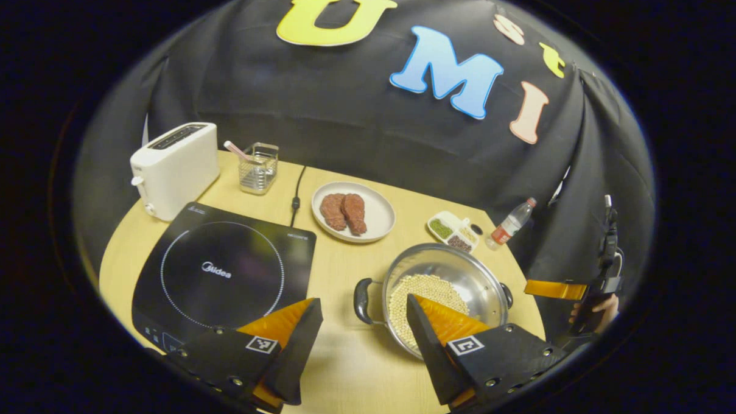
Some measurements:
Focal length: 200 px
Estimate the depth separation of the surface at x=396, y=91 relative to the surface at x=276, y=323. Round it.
39 centimeters

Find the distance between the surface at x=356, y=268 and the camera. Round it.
37 centimeters

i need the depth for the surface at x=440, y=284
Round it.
37 centimeters

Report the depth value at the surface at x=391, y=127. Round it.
57 centimeters

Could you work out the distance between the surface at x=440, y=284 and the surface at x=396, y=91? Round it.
60 centimeters

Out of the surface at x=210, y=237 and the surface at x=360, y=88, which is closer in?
the surface at x=210, y=237

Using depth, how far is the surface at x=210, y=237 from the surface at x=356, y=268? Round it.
28 centimeters

